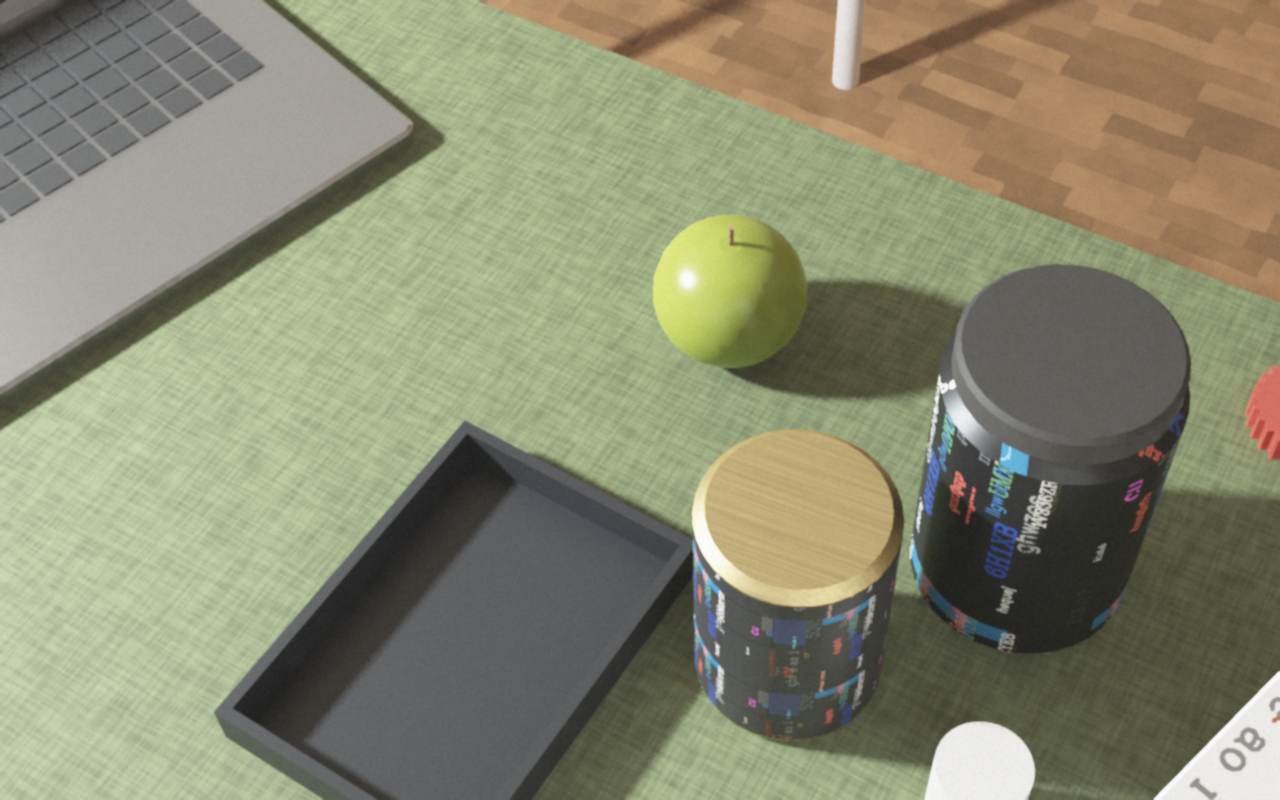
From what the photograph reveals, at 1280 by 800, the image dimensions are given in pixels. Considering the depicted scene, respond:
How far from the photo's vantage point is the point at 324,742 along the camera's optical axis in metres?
0.686

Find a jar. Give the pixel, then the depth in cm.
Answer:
(1047,455), 59.7 cm

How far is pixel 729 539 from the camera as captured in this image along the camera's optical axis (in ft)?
2.000

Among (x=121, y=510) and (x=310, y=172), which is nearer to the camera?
(x=121, y=510)

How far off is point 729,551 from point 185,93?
44.0 cm

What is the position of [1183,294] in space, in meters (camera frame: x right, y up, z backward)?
(0.250, 0.048, -0.811)

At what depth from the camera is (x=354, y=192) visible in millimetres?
867

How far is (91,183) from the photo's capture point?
86.0 cm

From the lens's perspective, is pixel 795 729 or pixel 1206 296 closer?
pixel 795 729

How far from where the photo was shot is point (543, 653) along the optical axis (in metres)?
0.706

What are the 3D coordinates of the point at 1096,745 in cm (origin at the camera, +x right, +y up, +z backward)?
(17.5, -13.3, -67.8)

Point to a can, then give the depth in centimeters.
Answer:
(793, 581), 59.9 centimeters

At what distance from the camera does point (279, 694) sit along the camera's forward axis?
0.699m

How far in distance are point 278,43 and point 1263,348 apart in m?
0.510

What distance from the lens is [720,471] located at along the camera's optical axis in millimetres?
627

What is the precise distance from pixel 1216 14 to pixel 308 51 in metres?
1.308

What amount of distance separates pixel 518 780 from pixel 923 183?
1.210 feet

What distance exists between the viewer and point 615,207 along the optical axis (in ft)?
2.807

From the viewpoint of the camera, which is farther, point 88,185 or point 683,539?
point 88,185
